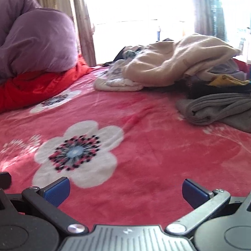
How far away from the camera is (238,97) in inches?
15.54

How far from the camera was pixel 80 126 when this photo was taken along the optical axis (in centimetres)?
45.3

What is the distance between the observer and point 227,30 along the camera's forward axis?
1543mm

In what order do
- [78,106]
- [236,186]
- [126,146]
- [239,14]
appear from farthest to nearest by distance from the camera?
[239,14] → [78,106] → [126,146] → [236,186]

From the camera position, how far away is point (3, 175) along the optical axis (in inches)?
5.17

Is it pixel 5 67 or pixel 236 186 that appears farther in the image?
pixel 5 67

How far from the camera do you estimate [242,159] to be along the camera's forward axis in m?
0.291

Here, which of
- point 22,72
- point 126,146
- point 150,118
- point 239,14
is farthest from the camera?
point 239,14

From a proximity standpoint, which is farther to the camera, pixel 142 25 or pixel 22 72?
pixel 142 25

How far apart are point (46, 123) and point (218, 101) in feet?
1.646

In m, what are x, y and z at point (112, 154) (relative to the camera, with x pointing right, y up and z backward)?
(-0.027, -0.059, -0.351)

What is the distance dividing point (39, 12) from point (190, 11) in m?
2.038

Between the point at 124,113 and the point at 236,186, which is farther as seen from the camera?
the point at 124,113

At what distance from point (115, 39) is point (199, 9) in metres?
1.850

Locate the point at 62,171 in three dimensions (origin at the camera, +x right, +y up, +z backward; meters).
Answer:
(-0.129, -0.091, -0.319)

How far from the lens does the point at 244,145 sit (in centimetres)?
32.6

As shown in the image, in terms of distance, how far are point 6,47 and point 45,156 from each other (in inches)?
22.82

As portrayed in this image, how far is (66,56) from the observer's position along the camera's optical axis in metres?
0.766

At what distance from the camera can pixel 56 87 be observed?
0.747m

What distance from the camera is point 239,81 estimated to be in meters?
0.424

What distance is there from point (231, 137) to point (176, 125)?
0.147 m

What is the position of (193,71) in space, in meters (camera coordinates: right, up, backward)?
(0.196, 0.159, -0.449)

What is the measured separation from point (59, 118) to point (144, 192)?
0.366m
